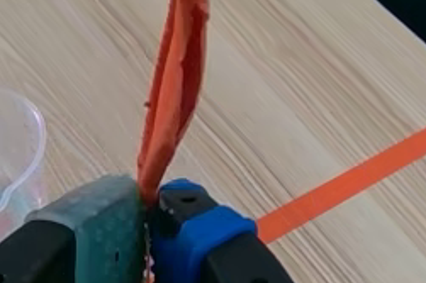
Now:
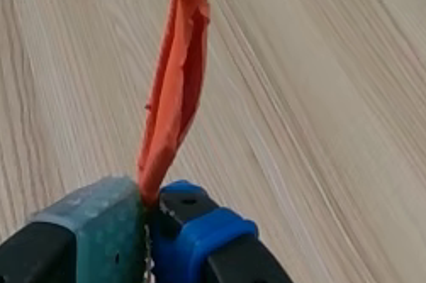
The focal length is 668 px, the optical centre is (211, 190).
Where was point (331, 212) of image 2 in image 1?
out of view
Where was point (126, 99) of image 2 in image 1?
out of view
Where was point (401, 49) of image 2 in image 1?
out of view
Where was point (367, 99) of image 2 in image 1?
out of view
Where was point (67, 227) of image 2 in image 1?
on the gripper
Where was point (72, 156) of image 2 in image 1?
out of view
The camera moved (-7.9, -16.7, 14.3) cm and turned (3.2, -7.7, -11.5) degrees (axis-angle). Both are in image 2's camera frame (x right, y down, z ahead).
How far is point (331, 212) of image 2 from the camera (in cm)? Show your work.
In image 1: out of view, so can't triangulate
Depth: about 47.6 cm
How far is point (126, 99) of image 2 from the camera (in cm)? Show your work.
In image 1: out of view, so can't triangulate
Depth: about 52.8 cm
